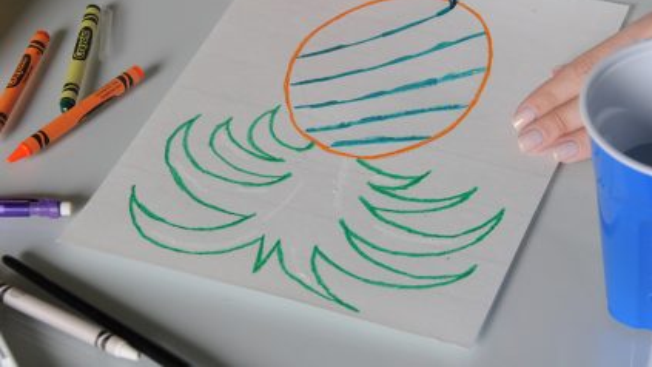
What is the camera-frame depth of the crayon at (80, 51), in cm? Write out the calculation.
Opposite edges: (96, 4), (66, 111)
True span across the line of sight ≈ 6.1 cm
Apparent span = √((96 - 66)² + (111 - 4)²) = 111 px
Focal length ≈ 1710 px
Depth = focal length · true span / apparent span = 1710 · 6.1 / 111 = 94.0 cm
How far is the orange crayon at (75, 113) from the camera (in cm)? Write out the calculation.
Opposite edges: (8, 162), (143, 69)
True span across the line of sight ≈ 8.7 cm
Apparent span = √((143 - 8)² + (162 - 69)²) = 164 px
Depth = focal length · true span / apparent span = 1710 · 8.7 / 164 = 90.7 cm
